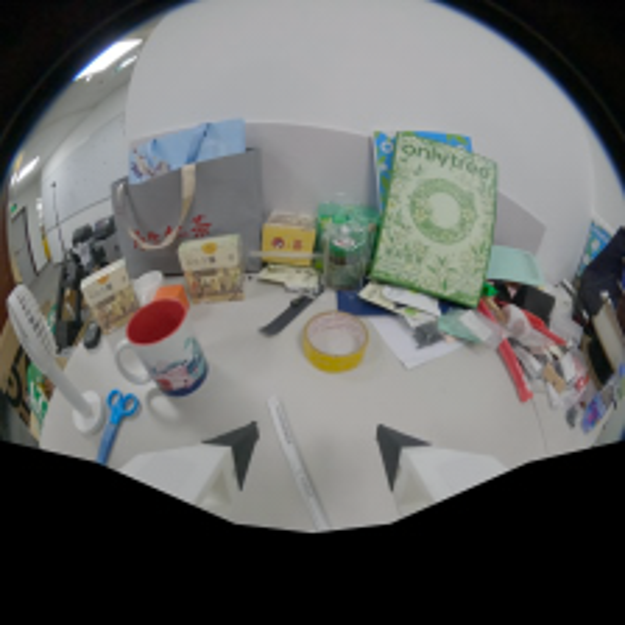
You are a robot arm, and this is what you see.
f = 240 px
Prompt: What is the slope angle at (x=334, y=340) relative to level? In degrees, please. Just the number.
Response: 2

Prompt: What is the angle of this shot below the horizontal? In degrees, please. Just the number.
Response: 39

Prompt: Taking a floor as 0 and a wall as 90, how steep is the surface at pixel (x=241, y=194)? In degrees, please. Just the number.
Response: 88

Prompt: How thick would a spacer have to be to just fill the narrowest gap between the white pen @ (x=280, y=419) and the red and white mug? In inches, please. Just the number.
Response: 3.4

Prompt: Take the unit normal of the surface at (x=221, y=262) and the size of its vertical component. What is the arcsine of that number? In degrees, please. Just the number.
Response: 0

